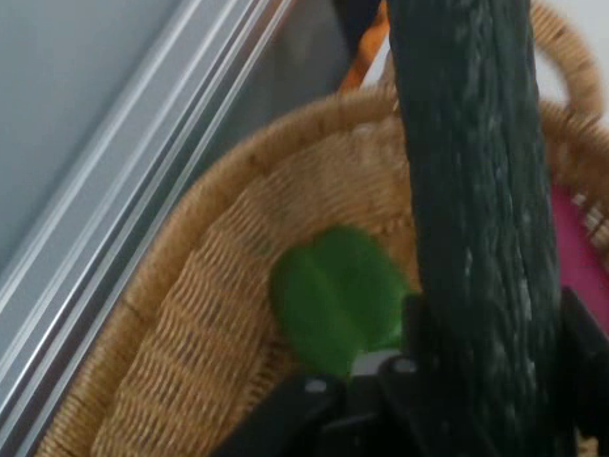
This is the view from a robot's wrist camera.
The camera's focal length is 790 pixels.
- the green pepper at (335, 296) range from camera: 39.3 cm.
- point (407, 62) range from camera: 14.9 cm.
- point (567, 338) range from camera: 15.1 cm.
